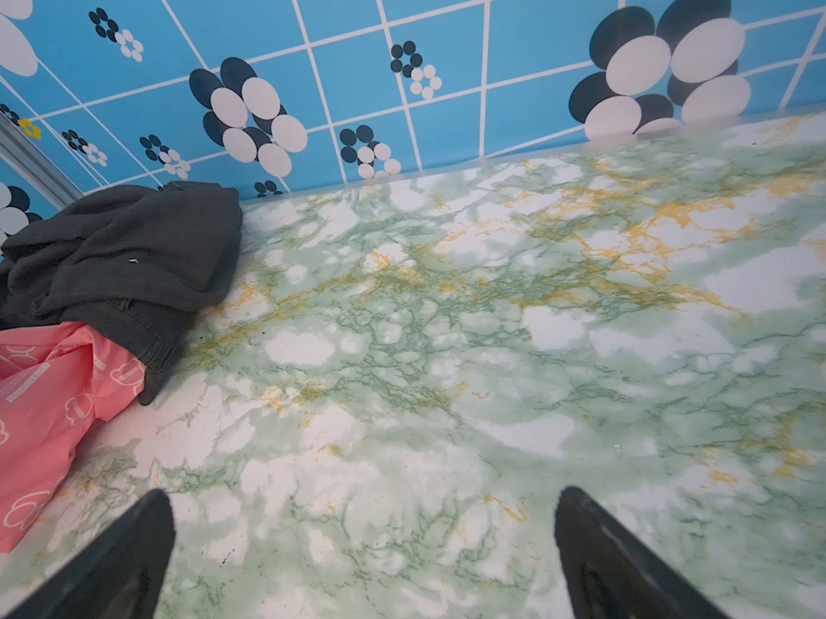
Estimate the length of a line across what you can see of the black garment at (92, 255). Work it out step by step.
Actual size ≈ 25.6 cm
Endpoints: (25, 227), (209, 305)
Apparent size = √((209 - 25)² + (305 - 227)²) = 200 px
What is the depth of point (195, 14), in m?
0.484
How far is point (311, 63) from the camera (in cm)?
49.3
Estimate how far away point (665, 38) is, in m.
0.386
